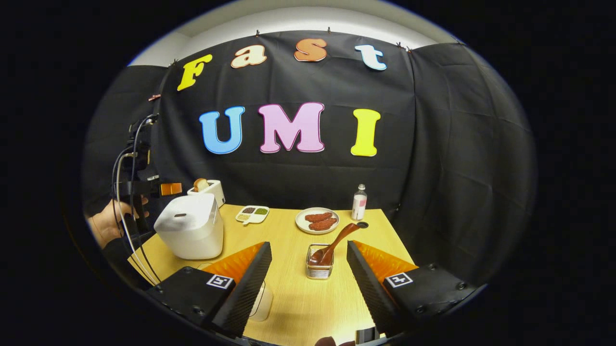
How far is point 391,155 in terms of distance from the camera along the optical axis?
0.807 meters

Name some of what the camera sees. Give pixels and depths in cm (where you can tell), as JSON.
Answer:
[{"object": "brown wooden spoon", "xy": [334, 242], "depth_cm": 37.7}, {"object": "light wooden table", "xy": [288, 298]}, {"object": "wire chopstick holder", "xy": [318, 269]}]

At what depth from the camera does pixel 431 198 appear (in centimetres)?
67.1

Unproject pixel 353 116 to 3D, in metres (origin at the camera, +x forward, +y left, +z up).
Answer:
(0.751, -0.245, 0.370)

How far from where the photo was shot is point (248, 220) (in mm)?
661

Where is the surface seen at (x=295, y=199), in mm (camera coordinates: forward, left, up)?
(900, 79, -154)

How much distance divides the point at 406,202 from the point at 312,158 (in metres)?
0.683

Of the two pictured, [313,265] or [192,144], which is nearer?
[313,265]

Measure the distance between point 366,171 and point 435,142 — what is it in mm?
486

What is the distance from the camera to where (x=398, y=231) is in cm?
87.5

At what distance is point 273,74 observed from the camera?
26.47 inches

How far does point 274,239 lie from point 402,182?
2.694 ft

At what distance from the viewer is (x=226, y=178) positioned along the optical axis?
865mm

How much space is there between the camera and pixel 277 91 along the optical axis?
2.328ft

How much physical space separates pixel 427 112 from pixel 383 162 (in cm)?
49.5

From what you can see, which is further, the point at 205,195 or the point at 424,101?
the point at 424,101

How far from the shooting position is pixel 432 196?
0.671 meters

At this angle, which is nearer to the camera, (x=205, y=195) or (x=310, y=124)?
(x=205, y=195)
